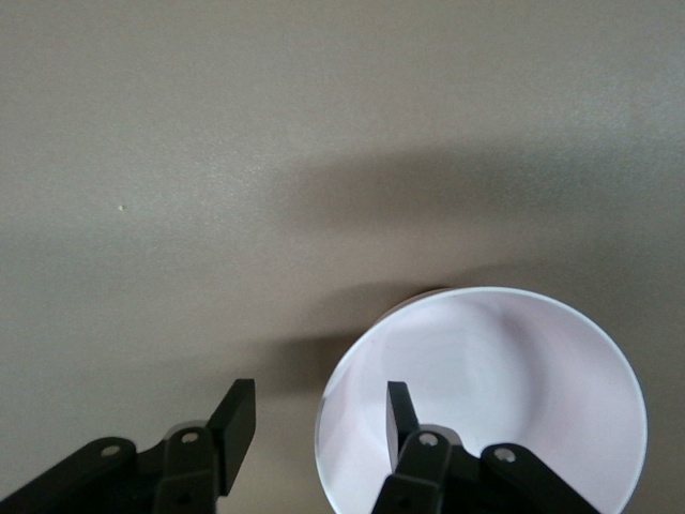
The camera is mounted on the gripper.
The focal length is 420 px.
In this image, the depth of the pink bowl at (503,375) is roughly 18.6 centimeters.
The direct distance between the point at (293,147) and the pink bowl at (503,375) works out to 13.7 centimeters.
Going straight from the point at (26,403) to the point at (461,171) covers 22.8 centimeters.
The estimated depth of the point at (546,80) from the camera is 16.8 centimeters.
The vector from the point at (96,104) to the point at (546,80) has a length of 18.7 centimeters.
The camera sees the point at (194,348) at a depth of 19.0 centimeters.
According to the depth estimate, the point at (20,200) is 18.0 centimeters from the camera.
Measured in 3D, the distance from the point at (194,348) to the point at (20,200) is 9.9 centimeters.
